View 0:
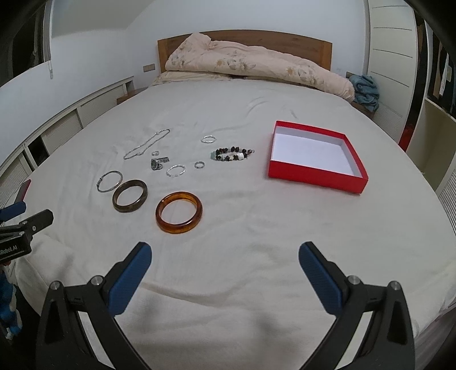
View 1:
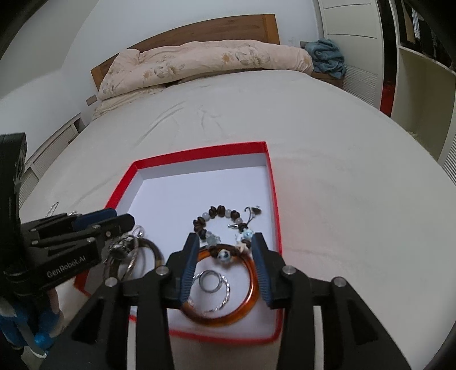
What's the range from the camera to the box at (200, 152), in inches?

9

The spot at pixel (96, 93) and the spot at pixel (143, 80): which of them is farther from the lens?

spot at pixel (96, 93)

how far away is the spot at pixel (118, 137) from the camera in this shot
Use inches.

19

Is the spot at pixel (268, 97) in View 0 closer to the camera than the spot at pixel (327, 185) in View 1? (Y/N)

N

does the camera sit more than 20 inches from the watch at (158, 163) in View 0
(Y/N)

N

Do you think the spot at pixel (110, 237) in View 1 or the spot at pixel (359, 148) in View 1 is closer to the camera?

spot at pixel (110, 237) in View 1

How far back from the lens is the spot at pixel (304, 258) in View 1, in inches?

5

